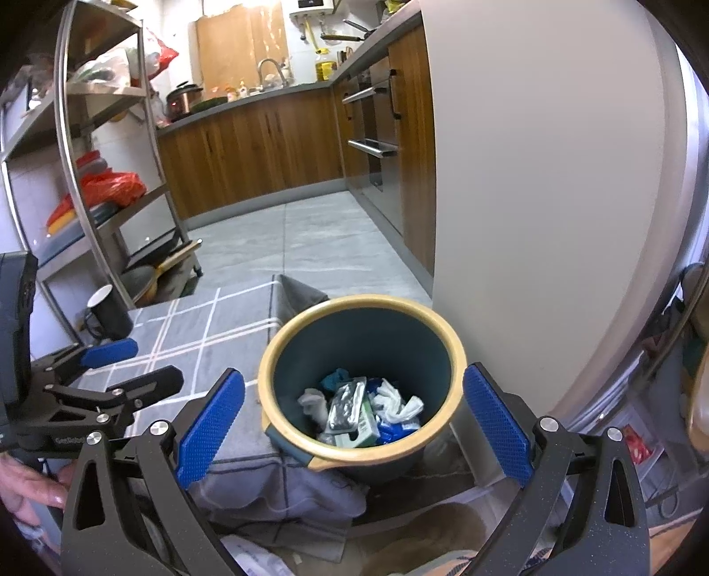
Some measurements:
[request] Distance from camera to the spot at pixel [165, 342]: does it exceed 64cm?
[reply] No
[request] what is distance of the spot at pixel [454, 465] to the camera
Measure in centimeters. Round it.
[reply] 41cm
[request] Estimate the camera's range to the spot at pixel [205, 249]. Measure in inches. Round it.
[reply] 53in
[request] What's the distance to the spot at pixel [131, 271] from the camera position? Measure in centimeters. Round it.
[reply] 76cm
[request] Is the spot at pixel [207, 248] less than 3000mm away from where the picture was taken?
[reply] Yes
